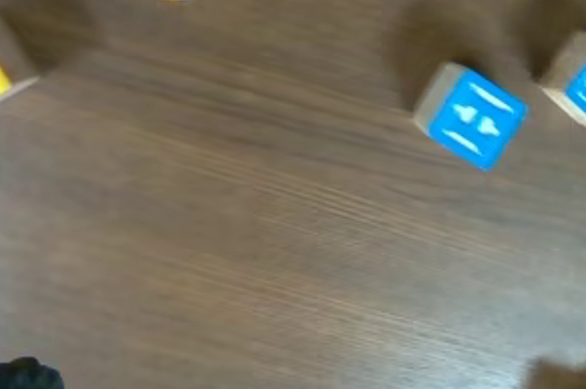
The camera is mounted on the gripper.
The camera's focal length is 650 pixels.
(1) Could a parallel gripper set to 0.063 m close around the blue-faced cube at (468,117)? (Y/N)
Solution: Y
